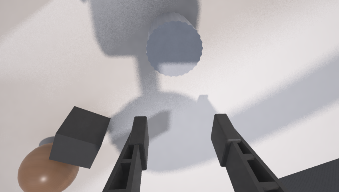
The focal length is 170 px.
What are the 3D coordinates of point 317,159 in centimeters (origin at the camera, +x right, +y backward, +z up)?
(16.3, -18.5, -7.0)

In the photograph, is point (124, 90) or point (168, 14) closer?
point (168, 14)

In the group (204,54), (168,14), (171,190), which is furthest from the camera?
(171,190)

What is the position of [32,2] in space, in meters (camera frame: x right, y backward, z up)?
(-0.072, -0.088, 0.049)

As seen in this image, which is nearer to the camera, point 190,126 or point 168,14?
point 168,14

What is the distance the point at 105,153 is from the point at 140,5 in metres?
0.131

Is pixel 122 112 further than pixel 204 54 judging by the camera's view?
Yes

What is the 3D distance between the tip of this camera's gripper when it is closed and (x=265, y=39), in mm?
78

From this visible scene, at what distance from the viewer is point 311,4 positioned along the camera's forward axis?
97 millimetres

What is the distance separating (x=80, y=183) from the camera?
0.596ft

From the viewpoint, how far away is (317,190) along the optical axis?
201.5 cm

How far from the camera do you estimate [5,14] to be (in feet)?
0.296

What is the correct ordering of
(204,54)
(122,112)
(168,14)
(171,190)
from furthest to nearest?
(171,190) → (122,112) → (204,54) → (168,14)

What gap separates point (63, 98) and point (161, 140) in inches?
3.35

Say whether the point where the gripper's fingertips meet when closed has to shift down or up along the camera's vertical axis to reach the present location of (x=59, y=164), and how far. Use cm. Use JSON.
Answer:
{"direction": "down", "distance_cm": 3.1}

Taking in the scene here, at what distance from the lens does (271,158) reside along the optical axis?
0.179 meters

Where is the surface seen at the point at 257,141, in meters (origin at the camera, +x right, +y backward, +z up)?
(0.085, -0.161, -0.043)

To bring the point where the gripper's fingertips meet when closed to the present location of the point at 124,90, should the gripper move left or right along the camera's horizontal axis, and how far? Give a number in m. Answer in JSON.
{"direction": "left", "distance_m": 0.039}

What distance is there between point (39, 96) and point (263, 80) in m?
0.162

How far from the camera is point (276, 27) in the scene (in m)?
0.103

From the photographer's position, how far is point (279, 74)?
122 millimetres

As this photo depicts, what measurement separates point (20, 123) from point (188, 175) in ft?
0.537

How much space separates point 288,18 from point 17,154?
0.774 feet

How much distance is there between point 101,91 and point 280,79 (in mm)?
132

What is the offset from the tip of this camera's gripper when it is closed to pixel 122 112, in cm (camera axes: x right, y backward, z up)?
(-4.4, -3.2, 0.6)

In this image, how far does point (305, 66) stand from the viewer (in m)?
0.120

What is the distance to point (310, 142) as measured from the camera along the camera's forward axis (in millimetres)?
167
